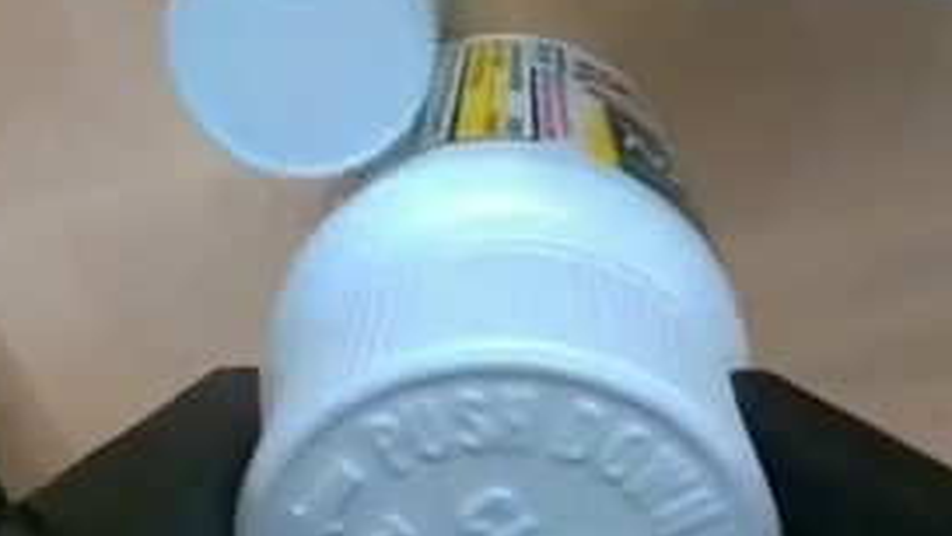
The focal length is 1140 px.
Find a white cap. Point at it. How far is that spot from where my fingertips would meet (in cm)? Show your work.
Where the fingertips would meet: pixel (511, 428), depth ≈ 11.0 cm
White cap: pixel (302, 8), depth ≈ 10.8 cm
Ahead = object depth - fingertip depth = 10.8 - 11.0 = -0.2 cm
Right of the fingertips ≈ -2.0 cm
Down from the fingertips ≈ -4.0 cm
Total distance = sqrt(ahead^2 + right^2 + down^2) = sqrt((-0.2)^2 + (-2.0)^2 + (-4.0)^2) = 4.5 cm
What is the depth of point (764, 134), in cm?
16.2
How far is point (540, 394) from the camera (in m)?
0.08
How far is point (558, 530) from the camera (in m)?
0.08
